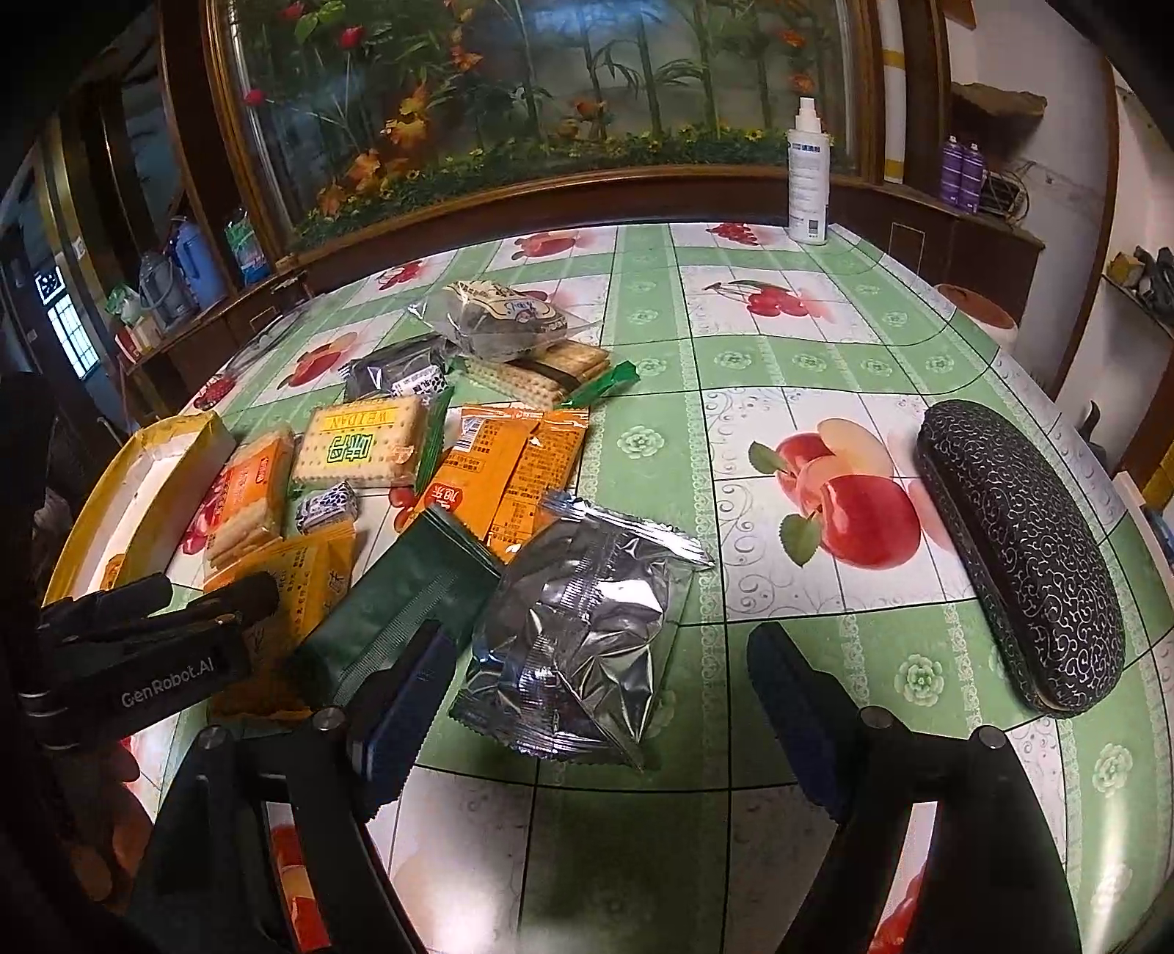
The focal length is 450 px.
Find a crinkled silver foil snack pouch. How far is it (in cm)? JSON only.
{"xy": [577, 630], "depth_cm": 13.2}
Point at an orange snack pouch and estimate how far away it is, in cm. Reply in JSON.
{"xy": [552, 448], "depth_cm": 20.2}
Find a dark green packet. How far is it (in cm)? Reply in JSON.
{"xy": [438, 574], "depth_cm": 16.3}
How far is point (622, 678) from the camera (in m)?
0.126
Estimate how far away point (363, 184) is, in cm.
91.2
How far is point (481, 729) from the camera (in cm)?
12.4
